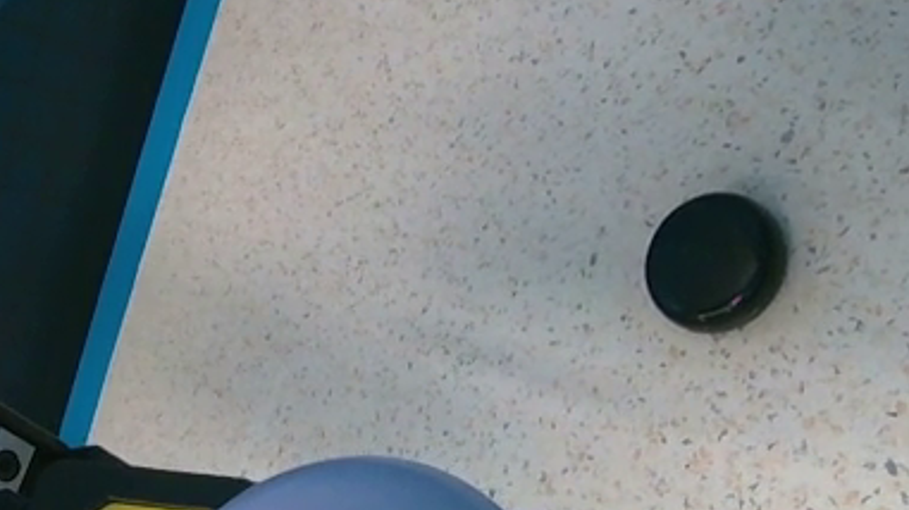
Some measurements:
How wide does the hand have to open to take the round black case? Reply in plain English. Around 4.5 centimeters across.
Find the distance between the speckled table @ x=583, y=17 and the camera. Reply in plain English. That's 40.9 centimeters.
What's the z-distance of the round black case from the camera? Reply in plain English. 31.4 centimeters from the camera.
